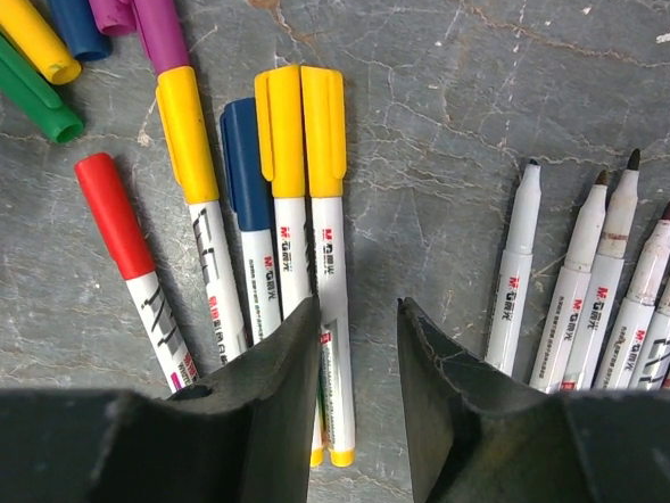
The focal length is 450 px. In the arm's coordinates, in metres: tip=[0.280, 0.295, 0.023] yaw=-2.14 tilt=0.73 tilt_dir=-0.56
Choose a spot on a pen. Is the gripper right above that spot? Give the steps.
Pen: at (514, 272)
Going straight down, the gripper lands at: (358, 304)
Gap right in the image ≈ 0.053 m
Gap up in the image ≈ 0.014 m
Image right, in the arm's axes = (cos(yaw), sin(yaw)) = (cos(-2.14), sin(-2.14)) = (-0.539, -0.842)
Image up, in the arm's axes = (-sin(yaw), cos(yaw)) = (0.842, -0.539)
Move = gap right × image right + gap up × image up = 0.053 × (-0.539, -0.842) + 0.014 × (0.842, -0.539) = (-0.017, -0.052) m
Goal = tip + move = (0.280, 0.295) + (-0.017, -0.052) = (0.263, 0.243) m
Length of the move = √((-0.017)² + (-0.052)²) = 0.055 m
Lined up (within 0.02 m)? 0.055 ≥ 0.02, so no
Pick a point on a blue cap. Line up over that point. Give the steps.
Blue cap: at (248, 191)
Going straight down, the gripper lands at: (358, 304)
Gap right in the image ≈ -0.035 m
Gap up in the image ≈ 0.040 m
Image right, in the arm's axes = (cos(yaw), sin(yaw)) = (cos(-2.14), sin(-2.14)) = (-0.539, -0.842)
Image up, in the arm's axes = (-sin(yaw), cos(yaw)) = (0.842, -0.539)
Move = gap right × image right + gap up × image up = -0.035 × (-0.539, -0.842) + 0.040 × (0.842, -0.539) = (0.053, 0.008) m
Goal = tip + move = (0.280, 0.295) + (0.053, 0.008) = (0.333, 0.303) m
Length of the move = √(0.053² + 0.008²) = 0.054 m
Lined up to begin with (within 0.02 m)? 0.054 ≥ 0.02, so no
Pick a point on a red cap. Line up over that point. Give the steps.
Red cap: at (99, 181)
Going straight down, the gripper lands at: (358, 304)
Gap right in the image ≈ -0.083 m
Gap up in the image ≈ 0.043 m
Image right, in the arm's axes = (cos(yaw), sin(yaw)) = (cos(-2.14), sin(-2.14)) = (-0.539, -0.842)
Image up, in the arm's axes = (-sin(yaw), cos(yaw)) = (0.842, -0.539)
Move = gap right × image right + gap up × image up = -0.083 × (-0.539, -0.842) + 0.043 × (0.842, -0.539) = (0.081, 0.047) m
Goal = tip + move = (0.280, 0.295) + (0.081, 0.047) = (0.361, 0.342) m
Length of the move = √(0.081² + 0.047²) = 0.094 m
Lined up to begin with (within 0.02 m)? 0.094 ≥ 0.02, so no
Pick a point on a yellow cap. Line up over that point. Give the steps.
Yellow cap: at (178, 96)
Going straight down, the gripper lands at: (358, 304)
Gap right in the image ≈ -0.055 m
Gap up in the image ≈ 0.069 m
Image right, in the arm's axes = (cos(yaw), sin(yaw)) = (cos(-2.14), sin(-2.14)) = (-0.539, -0.842)
Image up, in the arm's axes = (-sin(yaw), cos(yaw)) = (0.842, -0.539)
Move = gap right × image right + gap up × image up = -0.055 × (-0.539, -0.842) + 0.069 × (0.842, -0.539) = (0.088, 0.009) m
Goal = tip + move = (0.280, 0.295) + (0.088, 0.009) = (0.368, 0.304) m
Length of the move = √(0.088² + 0.009²) = 0.088 m
Lined up to begin with (within 0.02 m)? 0.088 ≥ 0.02, so no
